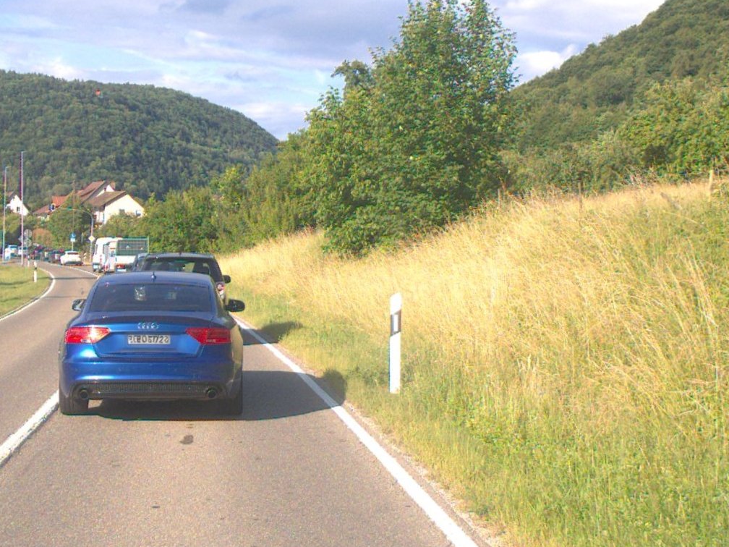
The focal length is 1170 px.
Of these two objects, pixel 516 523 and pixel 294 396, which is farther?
pixel 294 396

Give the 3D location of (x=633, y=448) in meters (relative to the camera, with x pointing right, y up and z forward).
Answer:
(1.80, -1.12, 8.06)

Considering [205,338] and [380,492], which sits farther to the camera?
[205,338]

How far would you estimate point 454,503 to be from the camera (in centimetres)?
760

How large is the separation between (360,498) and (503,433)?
225cm

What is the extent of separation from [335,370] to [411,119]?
19.0 meters

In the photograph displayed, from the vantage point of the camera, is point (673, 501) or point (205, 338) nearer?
point (673, 501)

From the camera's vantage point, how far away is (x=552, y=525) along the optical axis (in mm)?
6630

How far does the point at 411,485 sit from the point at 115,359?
141 inches

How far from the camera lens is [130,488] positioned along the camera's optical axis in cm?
791

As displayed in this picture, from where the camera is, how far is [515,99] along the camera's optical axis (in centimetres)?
3518

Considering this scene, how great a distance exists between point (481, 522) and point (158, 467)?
2.59 m

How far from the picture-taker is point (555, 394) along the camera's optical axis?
11037 millimetres

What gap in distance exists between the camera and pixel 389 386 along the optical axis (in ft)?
47.1

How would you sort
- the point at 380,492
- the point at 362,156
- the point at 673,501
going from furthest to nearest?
the point at 362,156 → the point at 380,492 → the point at 673,501

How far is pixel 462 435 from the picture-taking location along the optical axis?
32.1ft

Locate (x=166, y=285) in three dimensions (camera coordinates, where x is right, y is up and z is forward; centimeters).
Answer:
(-191, -11, 1117)

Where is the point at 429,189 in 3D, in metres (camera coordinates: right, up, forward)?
(1.85, 2.29, 33.56)

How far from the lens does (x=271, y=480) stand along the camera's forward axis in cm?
834

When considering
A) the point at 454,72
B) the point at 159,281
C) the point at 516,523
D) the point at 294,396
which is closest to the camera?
the point at 516,523

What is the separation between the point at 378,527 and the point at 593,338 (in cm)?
633

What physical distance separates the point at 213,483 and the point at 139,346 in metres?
2.88

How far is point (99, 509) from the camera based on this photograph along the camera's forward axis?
718 centimetres
